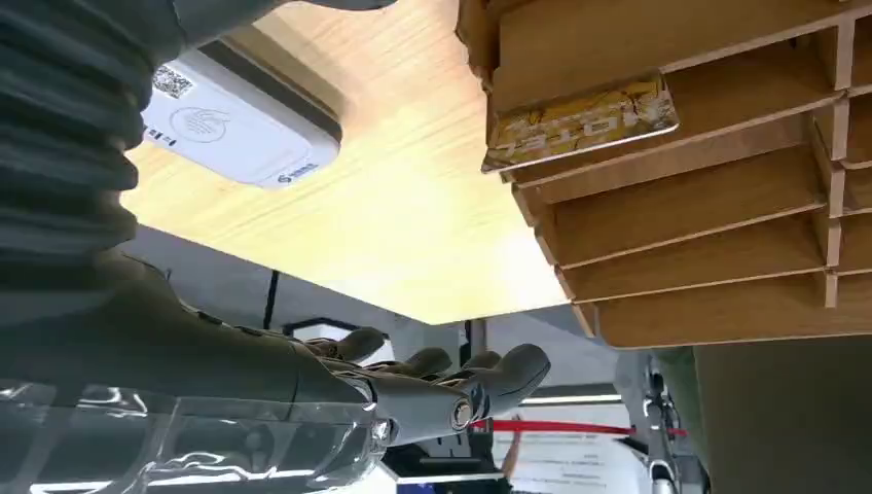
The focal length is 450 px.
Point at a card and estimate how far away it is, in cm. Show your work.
Location: (581, 120)
Endpoints: (487, 143), (673, 99)
Apparent span = sqrt((673 - 487)**2 + (143 - 99)**2) = 191 px
Real span ~ 5.5 cm
Depth = focal length * real span / apparent span = 450 * 5.5 / 191 = 13.0 cm
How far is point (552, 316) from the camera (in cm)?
350.4
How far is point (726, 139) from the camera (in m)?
0.165
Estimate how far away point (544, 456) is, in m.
7.019
